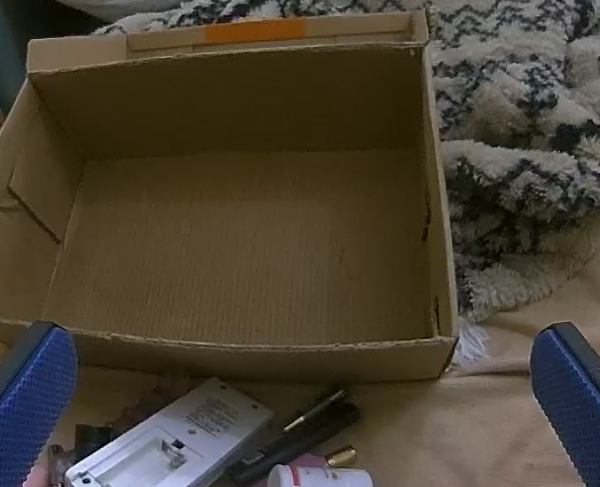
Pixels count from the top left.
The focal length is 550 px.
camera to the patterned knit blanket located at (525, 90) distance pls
approximately 364 mm

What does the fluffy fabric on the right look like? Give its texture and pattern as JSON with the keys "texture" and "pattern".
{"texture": "fluffy", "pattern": "dark zigzag-like markings on a pale background"}

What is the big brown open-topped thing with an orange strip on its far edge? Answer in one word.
Box

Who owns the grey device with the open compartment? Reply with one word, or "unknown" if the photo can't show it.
Unknown

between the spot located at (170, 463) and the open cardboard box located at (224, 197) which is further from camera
the open cardboard box

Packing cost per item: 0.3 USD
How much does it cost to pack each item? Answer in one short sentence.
Packing each item costs 0.3 USD.

